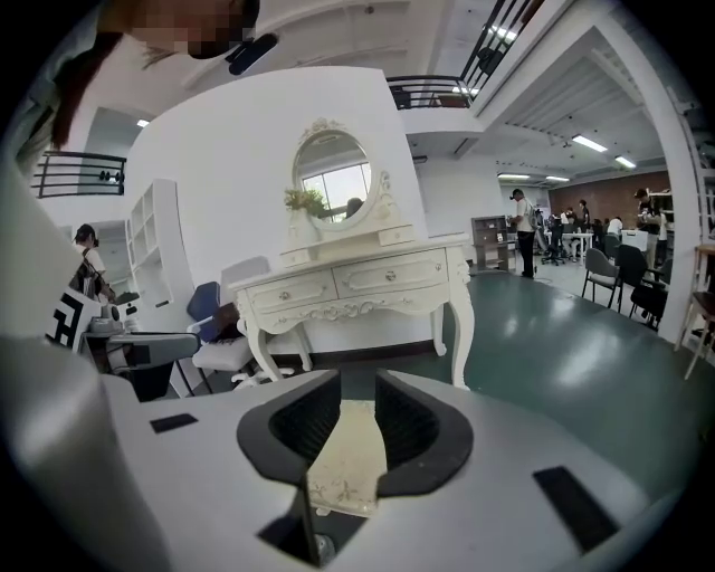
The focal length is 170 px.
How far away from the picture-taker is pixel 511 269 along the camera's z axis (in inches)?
113.07

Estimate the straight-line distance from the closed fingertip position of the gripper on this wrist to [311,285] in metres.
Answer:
0.52

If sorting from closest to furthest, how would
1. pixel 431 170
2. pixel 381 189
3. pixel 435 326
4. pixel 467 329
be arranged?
pixel 467 329
pixel 381 189
pixel 435 326
pixel 431 170

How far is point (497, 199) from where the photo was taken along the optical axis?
9.662ft

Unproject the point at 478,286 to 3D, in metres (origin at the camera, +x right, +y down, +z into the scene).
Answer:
(1.724, -0.019, 2.065)

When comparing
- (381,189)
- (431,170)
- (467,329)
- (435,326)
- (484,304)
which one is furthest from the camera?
(431,170)

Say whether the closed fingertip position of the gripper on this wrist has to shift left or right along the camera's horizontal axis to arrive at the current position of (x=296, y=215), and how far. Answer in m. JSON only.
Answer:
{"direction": "left", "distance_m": 0.316}

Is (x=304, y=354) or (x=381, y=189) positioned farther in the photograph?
(x=304, y=354)

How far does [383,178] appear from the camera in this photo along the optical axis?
79.3 cm

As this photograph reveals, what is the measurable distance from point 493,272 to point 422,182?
227.5 centimetres

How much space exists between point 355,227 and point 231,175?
3.182 ft

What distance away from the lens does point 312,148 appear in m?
0.81

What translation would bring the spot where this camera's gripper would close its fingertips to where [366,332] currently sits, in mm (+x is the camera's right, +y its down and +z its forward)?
(80, 240, 979)

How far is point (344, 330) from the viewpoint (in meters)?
1.10

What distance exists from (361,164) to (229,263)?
1108mm

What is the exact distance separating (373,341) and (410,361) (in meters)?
0.28

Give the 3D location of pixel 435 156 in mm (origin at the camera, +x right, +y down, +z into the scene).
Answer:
(1698, -2807, 2884)

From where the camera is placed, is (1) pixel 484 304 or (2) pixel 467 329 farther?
(1) pixel 484 304

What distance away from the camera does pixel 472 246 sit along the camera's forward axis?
331.5 centimetres

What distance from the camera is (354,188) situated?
853 mm

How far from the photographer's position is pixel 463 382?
0.63 m

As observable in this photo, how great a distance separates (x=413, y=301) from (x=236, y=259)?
3.890 feet

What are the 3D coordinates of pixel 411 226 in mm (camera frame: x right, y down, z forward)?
(259, -287, 737)

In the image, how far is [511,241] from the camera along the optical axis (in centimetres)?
294.0

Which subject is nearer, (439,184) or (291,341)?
(291,341)

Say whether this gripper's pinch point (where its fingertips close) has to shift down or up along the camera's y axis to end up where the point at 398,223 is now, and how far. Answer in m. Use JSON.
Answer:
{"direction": "up", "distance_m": 0.391}

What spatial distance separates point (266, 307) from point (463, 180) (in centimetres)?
431.6
